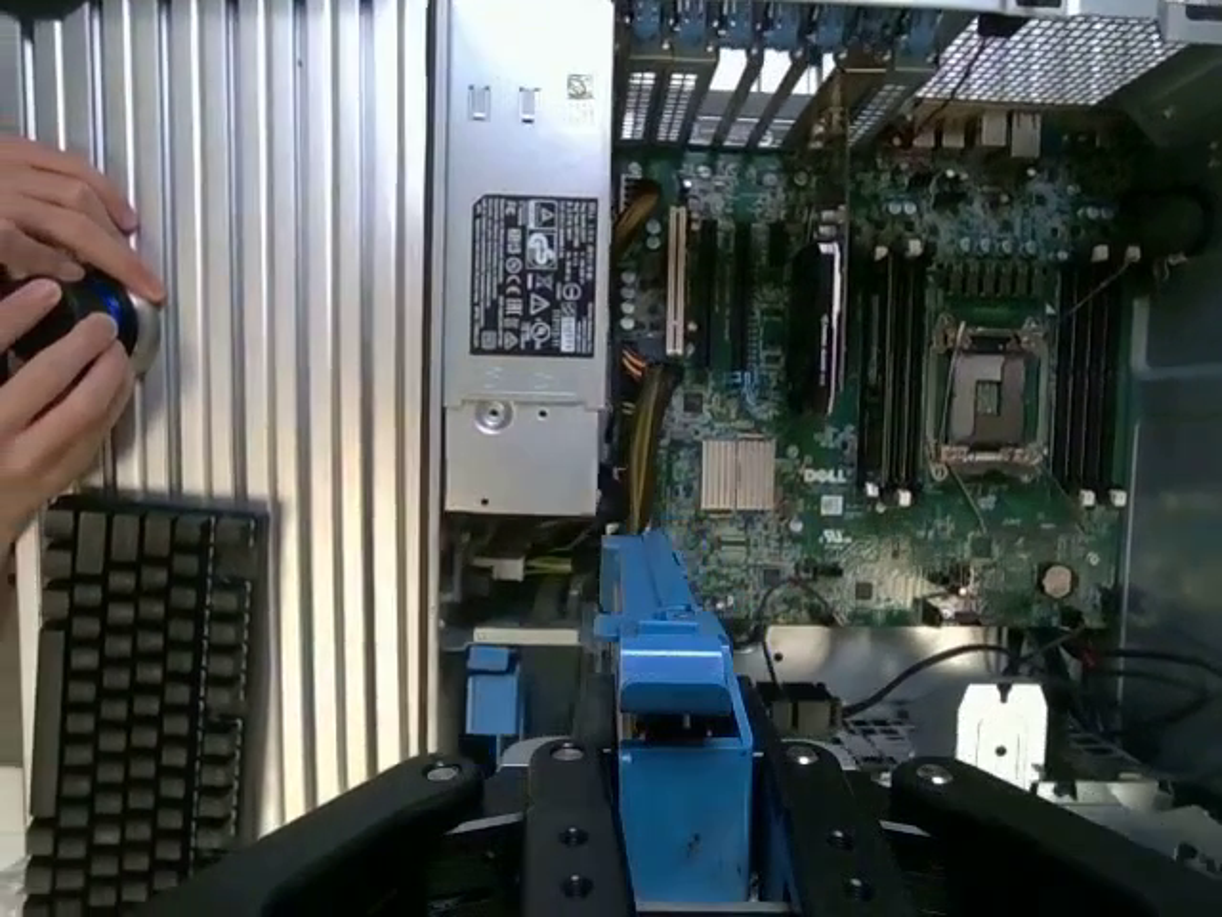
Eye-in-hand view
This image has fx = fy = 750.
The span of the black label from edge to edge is 4.9 centimeters.
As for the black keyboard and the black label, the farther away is the black keyboard.
